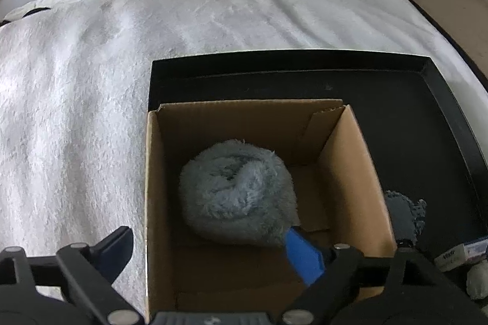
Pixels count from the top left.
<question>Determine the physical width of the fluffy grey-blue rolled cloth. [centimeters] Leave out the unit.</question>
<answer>9</answer>
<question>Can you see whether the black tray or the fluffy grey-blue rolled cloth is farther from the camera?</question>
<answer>black tray</answer>
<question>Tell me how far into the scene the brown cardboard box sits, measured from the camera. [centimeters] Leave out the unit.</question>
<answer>20</answer>
